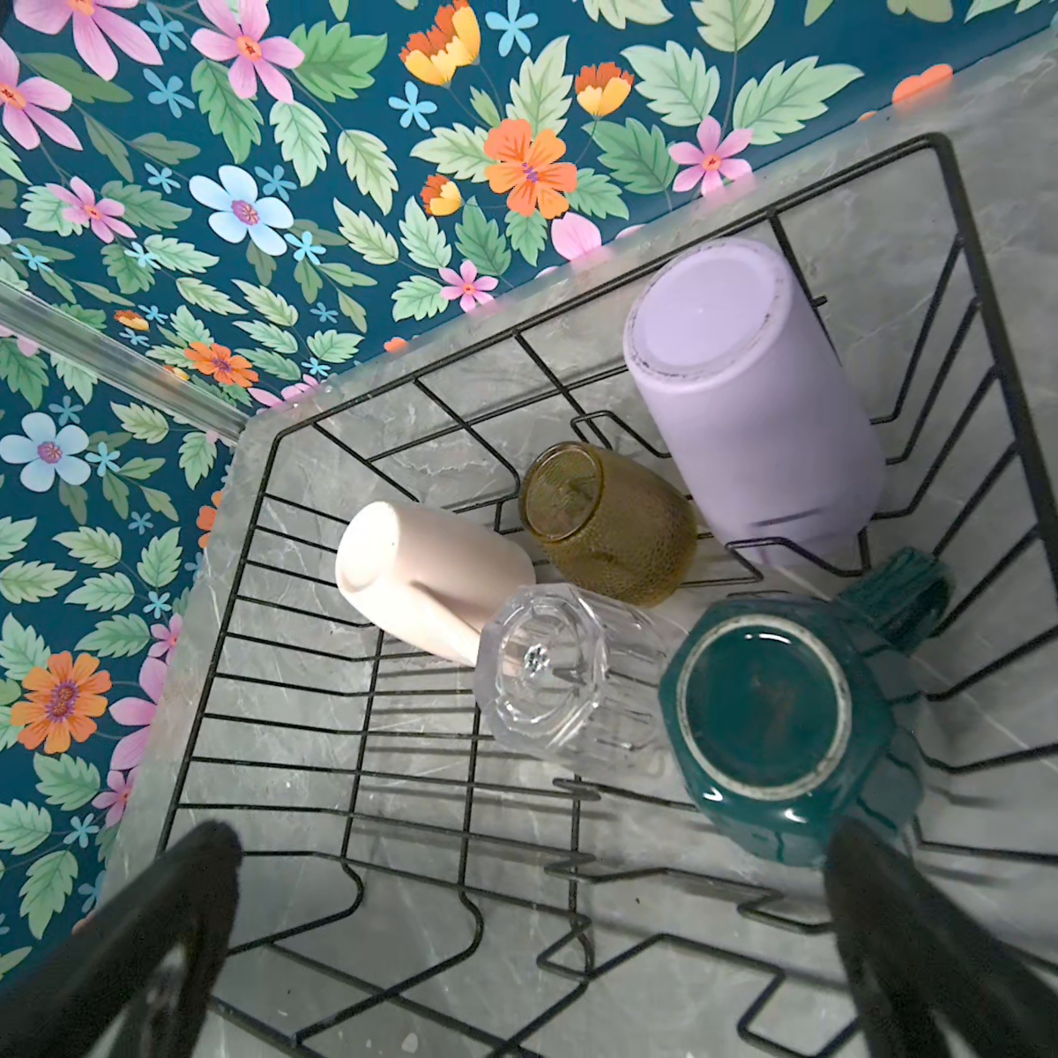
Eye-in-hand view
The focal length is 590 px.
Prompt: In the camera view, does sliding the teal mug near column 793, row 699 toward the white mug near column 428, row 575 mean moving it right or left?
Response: left

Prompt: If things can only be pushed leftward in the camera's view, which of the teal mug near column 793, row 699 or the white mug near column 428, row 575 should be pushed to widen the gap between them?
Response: the white mug

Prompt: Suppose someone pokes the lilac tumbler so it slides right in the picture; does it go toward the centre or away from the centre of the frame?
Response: away from the centre

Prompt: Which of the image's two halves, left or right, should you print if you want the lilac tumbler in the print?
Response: right

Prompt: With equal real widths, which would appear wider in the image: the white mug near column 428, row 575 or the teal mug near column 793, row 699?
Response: the teal mug

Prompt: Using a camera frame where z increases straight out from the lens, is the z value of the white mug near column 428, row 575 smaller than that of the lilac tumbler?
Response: no

